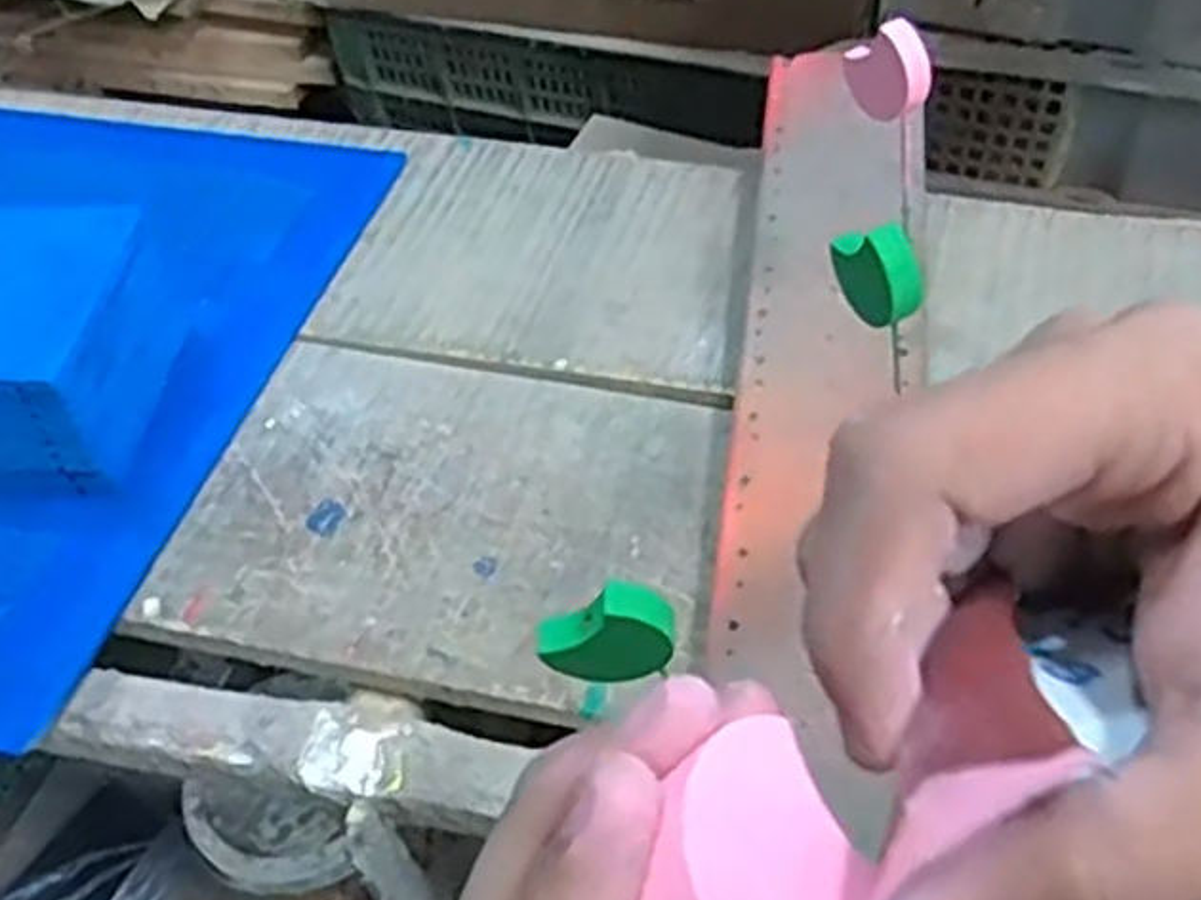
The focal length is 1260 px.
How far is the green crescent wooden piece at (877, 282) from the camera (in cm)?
45.4
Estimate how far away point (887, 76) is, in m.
0.53
